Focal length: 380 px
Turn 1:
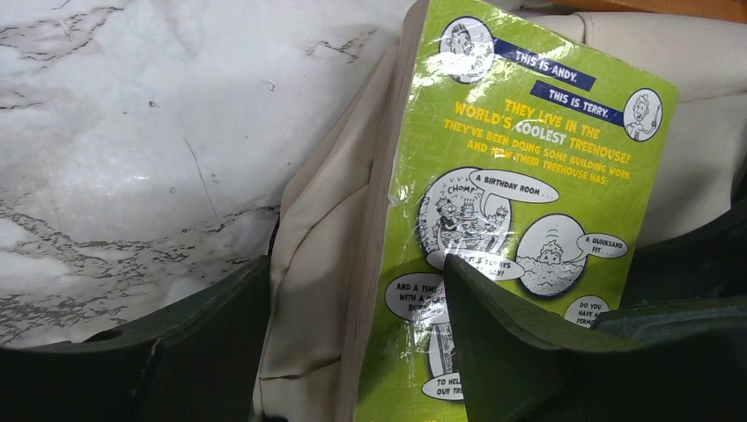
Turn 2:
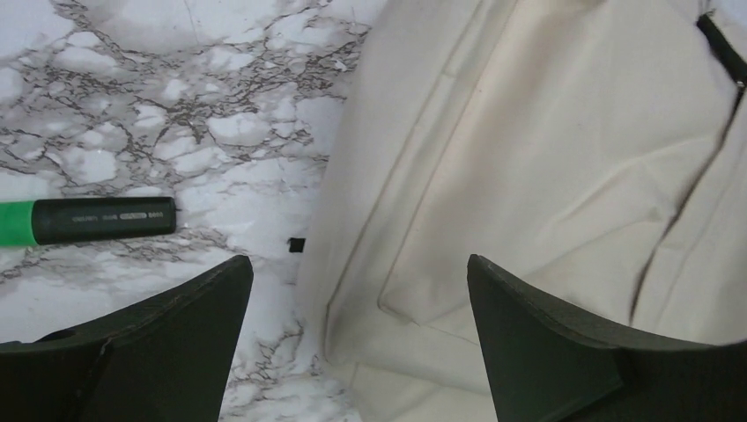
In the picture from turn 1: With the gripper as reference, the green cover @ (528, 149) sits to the right.
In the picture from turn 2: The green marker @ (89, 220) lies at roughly 9 inches from the camera.
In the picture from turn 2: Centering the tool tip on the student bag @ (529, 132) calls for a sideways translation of 4 inches to the right.
